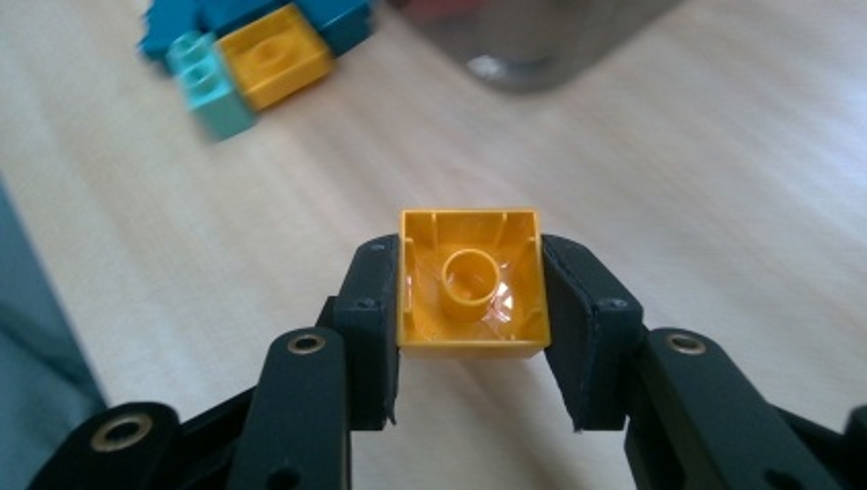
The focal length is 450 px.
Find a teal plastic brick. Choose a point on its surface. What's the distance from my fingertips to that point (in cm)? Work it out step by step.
Where the fingertips would meet: at (467, 270), depth ≈ 11.2 cm
Teal plastic brick: at (217, 107), depth ≈ 15.4 cm
Ahead = object depth - fingertip depth = 15.4 - 11.2 = 4.2 cm
Right of the fingertips ≈ -8.3 cm
Down from the fingertips ≈ -5.4 cm
Straight-line distance = √(ahead² + right² + down²) = √(4.2² + (-8.3)² + (-5.4)²) = 10.8 cm
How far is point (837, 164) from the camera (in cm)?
14.4
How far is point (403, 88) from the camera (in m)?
0.169
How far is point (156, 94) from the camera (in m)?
0.179
